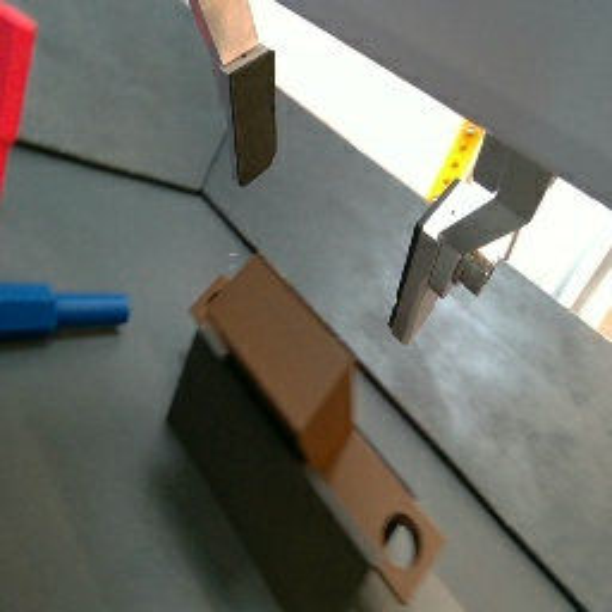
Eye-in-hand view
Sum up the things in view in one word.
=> Parts
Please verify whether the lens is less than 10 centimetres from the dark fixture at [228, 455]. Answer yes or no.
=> No.
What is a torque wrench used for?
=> It is used to tighten a bolt or nut to a set torque.
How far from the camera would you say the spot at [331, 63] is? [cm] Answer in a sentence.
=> The z-distance from the camera to the spot at [331, 63] is 74.9 centimetres.
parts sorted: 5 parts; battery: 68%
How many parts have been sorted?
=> 5 parts have been sorted.
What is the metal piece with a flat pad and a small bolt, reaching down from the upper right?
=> A gripper finger
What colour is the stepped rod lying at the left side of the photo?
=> The rod is blue.
